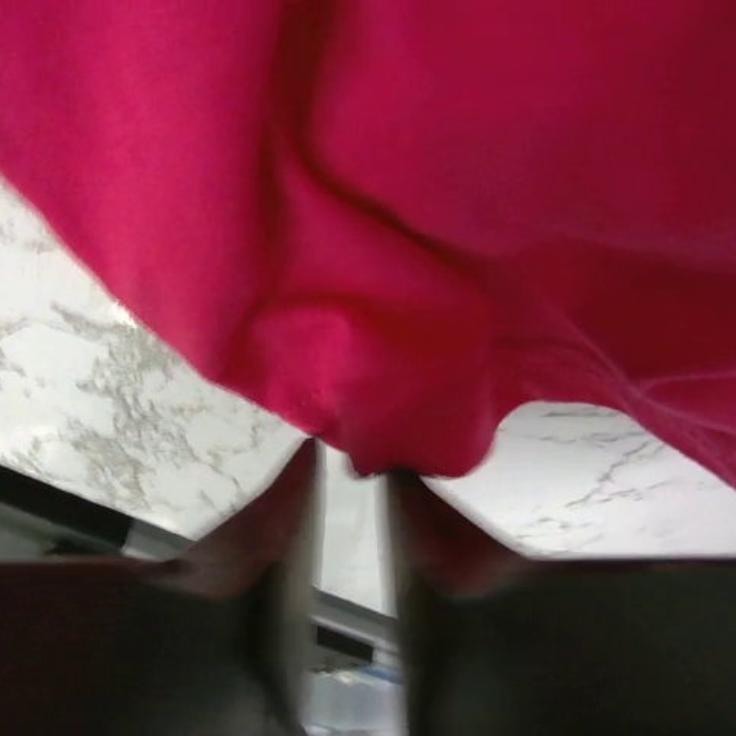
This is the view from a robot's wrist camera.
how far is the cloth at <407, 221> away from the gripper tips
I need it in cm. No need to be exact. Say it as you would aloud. Seven centimetres
